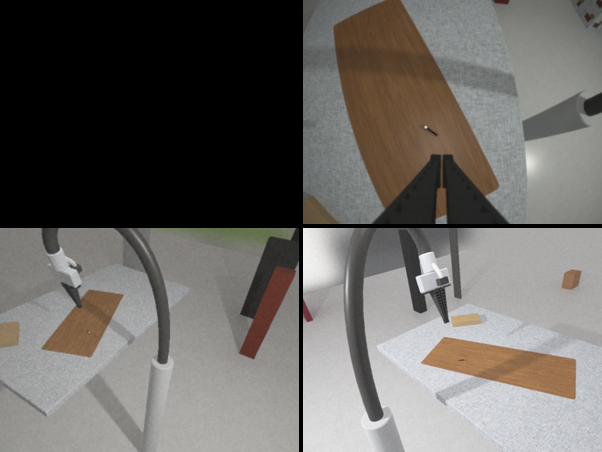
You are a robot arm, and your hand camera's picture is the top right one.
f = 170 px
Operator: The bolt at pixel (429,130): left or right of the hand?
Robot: Left.
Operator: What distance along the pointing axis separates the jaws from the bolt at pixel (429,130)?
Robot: 6.5 inches.
